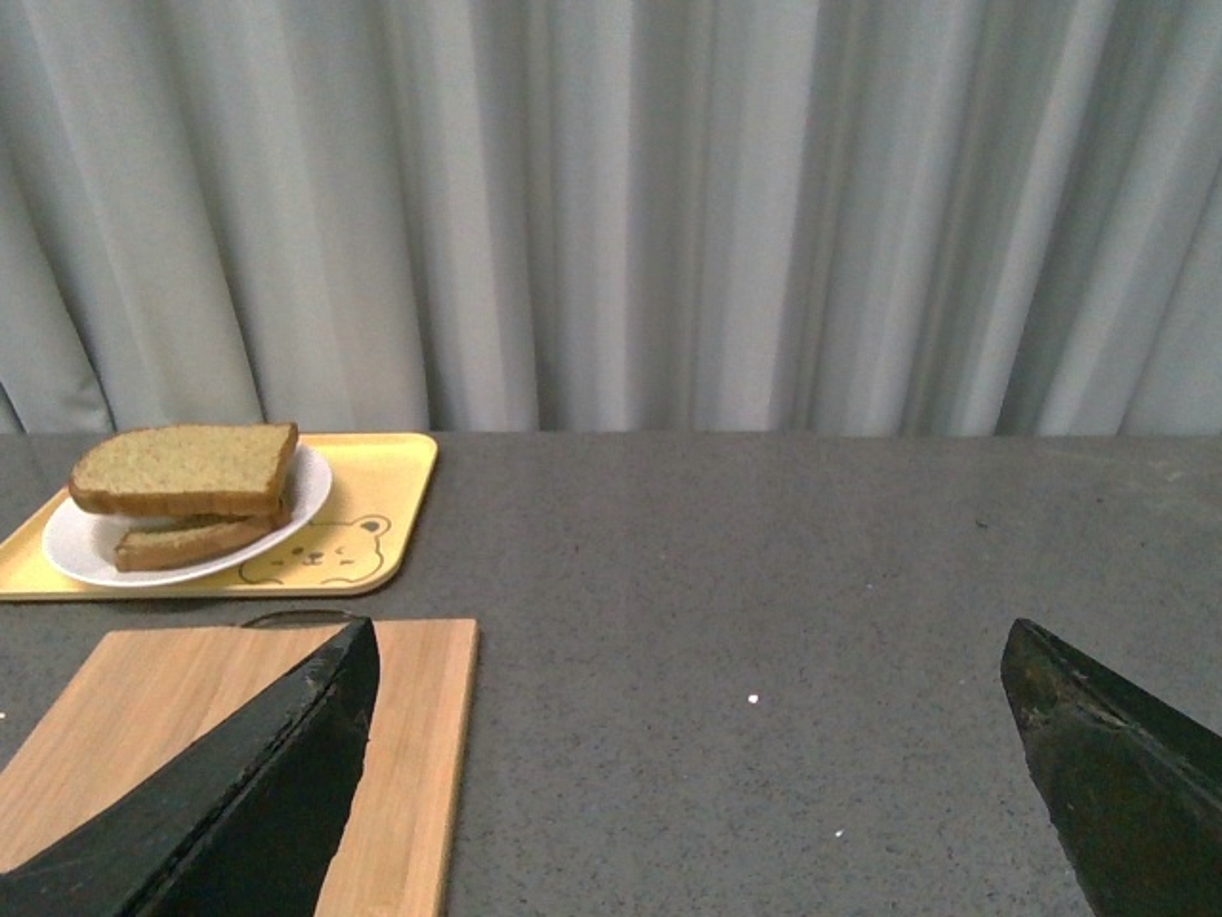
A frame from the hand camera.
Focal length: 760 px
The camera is 34.9 centimetres above the tabletop.
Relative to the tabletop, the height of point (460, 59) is 33.3 centimetres.
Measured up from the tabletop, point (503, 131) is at 27.9 centimetres.
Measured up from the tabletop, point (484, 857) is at 0.0 centimetres.
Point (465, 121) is 28.8 centimetres above the tabletop.
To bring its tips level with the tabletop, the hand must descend 27.9 centimetres.
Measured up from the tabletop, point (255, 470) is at 7.4 centimetres.
